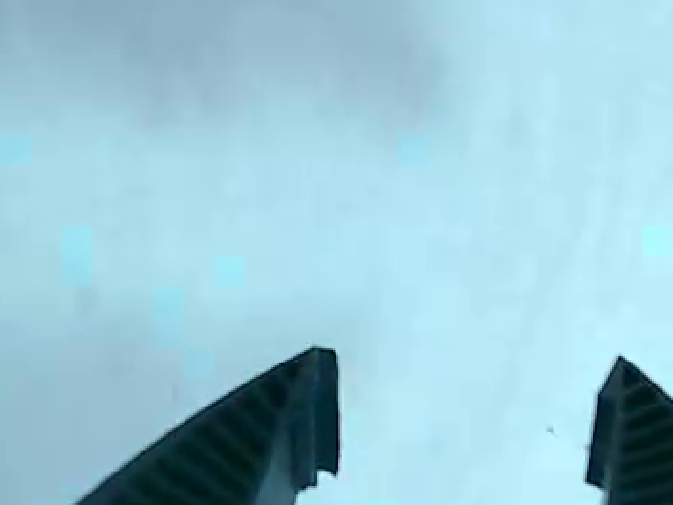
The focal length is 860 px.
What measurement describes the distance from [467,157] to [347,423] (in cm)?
6.4

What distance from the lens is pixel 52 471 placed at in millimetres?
196

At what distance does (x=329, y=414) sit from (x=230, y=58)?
0.072 meters

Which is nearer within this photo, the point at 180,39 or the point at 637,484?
the point at 637,484

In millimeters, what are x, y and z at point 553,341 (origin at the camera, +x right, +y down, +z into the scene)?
(45, 19, 178)

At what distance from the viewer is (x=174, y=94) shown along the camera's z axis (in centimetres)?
16.6

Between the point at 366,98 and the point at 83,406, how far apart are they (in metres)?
0.091

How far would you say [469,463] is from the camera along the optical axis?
0.189 meters

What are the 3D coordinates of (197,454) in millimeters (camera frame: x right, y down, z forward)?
(-17, 25, 106)

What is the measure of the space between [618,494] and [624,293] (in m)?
0.084

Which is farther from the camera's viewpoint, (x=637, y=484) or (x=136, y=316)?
(x=136, y=316)

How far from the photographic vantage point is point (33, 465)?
0.644 ft

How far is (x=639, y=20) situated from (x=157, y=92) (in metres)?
0.090

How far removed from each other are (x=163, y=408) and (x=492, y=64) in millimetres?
100

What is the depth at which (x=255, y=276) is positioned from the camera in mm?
177

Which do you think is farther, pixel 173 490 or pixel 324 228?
pixel 324 228

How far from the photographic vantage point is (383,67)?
16.1 cm

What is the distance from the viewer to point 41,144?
0.171 meters

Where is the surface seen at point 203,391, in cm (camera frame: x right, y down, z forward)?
(-2.8, 3.0, 18.7)

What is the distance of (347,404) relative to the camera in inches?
7.33

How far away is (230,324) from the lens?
7.14 inches
